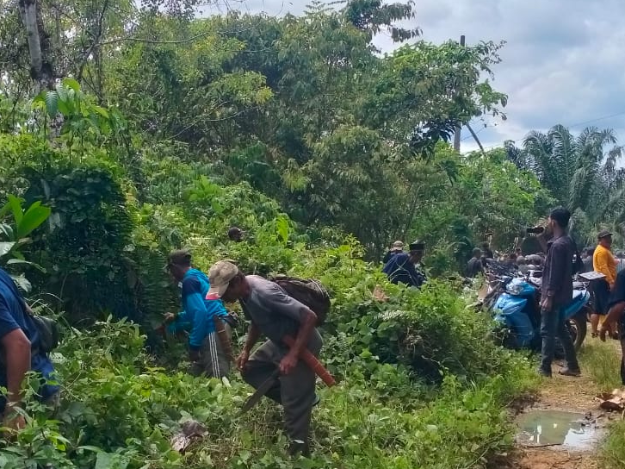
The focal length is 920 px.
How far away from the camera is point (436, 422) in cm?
664

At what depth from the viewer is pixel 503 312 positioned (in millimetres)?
10837

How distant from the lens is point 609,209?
128 feet

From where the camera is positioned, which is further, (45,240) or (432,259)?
(432,259)

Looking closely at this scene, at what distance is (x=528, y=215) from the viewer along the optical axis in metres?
34.0

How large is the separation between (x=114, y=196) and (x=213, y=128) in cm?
921

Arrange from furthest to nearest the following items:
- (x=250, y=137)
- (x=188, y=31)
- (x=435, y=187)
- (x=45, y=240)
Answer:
(x=435, y=187), (x=250, y=137), (x=188, y=31), (x=45, y=240)

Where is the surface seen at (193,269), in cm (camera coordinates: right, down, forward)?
(-105, 31, 806)

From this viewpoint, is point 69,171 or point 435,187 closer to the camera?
point 69,171

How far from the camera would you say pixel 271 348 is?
5.73 meters

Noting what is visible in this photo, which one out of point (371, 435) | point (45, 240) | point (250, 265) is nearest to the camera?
point (371, 435)

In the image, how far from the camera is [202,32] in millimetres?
16019

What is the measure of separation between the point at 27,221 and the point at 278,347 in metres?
1.73

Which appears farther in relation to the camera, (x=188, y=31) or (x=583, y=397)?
(x=188, y=31)

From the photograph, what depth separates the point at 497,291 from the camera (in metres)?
11.7

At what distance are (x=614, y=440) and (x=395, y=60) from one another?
1537cm

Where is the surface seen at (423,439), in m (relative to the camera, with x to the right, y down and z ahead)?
(0.74, 1.36, 6.13)

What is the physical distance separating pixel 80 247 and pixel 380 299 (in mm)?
3045

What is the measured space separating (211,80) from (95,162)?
927 cm

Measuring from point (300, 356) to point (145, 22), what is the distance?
8817 millimetres

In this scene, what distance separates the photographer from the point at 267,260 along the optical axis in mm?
9892

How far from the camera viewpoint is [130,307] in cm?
831

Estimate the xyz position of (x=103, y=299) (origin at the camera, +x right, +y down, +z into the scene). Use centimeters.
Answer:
(-188, 59, 819)
